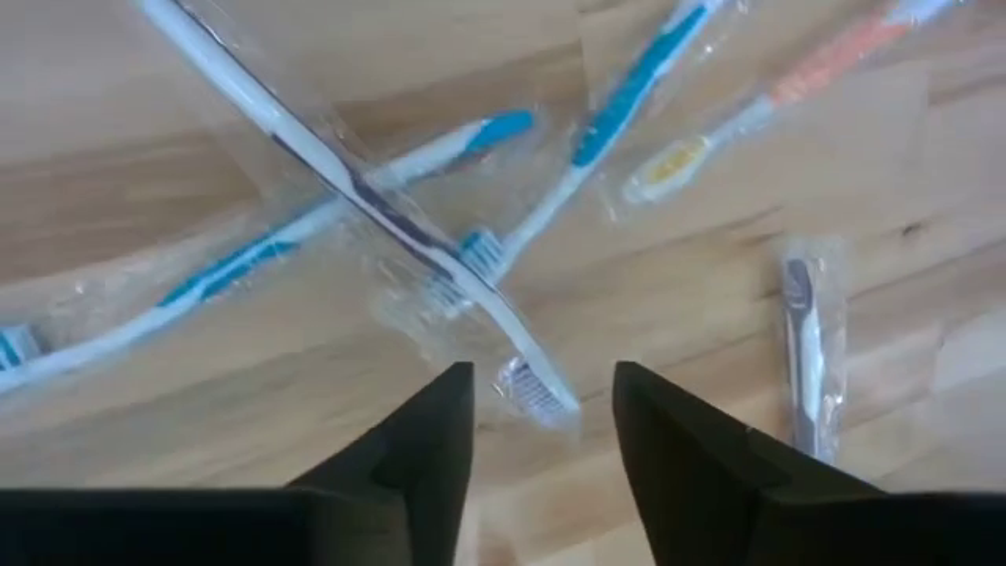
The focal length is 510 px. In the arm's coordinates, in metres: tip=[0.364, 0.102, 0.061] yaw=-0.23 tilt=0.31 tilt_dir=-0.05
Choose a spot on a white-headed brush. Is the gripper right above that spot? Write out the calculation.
White-headed brush: pixel (412, 236)
Spot straight below the gripper: (474, 286)
Gap right in the image ≈ -0.021 m
Gap up in the image ≈ 0.019 m
Image right, in the arm's axes = (cos(yaw), sin(yaw)) = (cos(-0.23), sin(-0.23)) = (0.974, -0.228)
Image up, in the arm's axes = (-sin(yaw), cos(yaw)) = (0.228, 0.974)
Move = gap right · image right + gap up · image up = -0.021 · (0.974, -0.228) + 0.019 · (0.228, 0.974) = (-0.016, 0.023) m
Target = tip + move = (0.364, 0.102) + (-0.016, 0.023) = (0.348, 0.125) m
Length of the move = √((-0.016)² + 0.023²) = 0.028 m
Lined up (within 0.02 m)? 0.028 ≥ 0.02, so no
